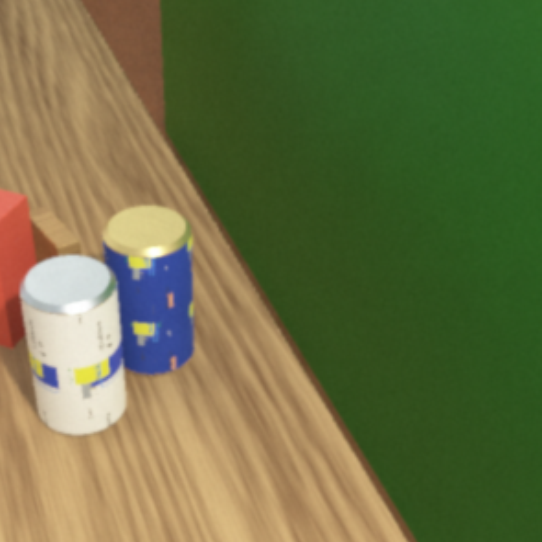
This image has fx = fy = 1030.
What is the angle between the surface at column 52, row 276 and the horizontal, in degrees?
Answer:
0°.
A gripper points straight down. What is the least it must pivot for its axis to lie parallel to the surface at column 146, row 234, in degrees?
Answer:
90°.
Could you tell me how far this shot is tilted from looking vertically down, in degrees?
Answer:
54°.
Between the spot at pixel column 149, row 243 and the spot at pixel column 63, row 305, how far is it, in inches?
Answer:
4 inches.
